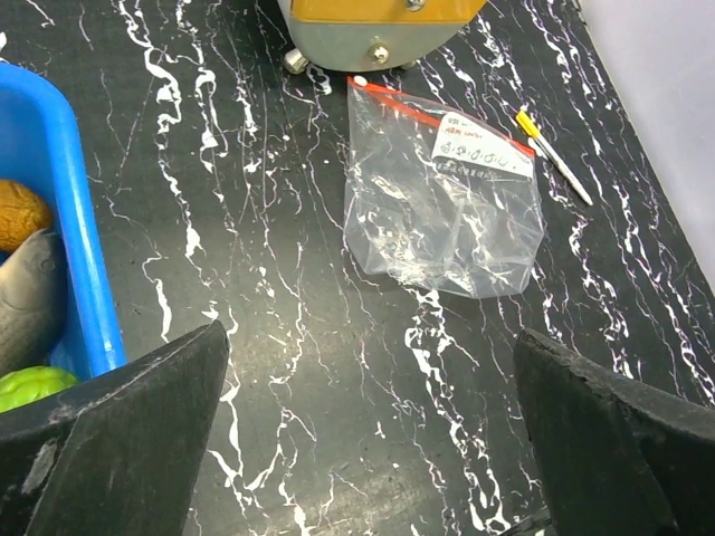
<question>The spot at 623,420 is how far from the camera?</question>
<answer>About 0.079 m</answer>
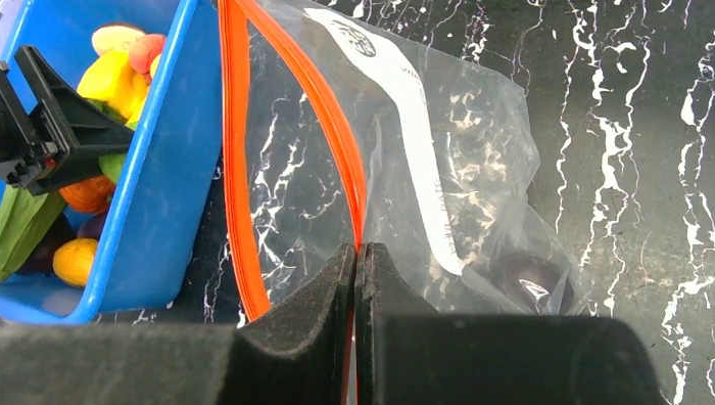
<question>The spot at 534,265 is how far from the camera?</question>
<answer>About 0.354 m</answer>
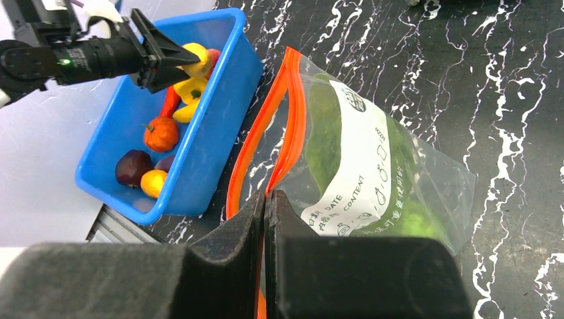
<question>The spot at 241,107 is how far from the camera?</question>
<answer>About 0.545 m</answer>
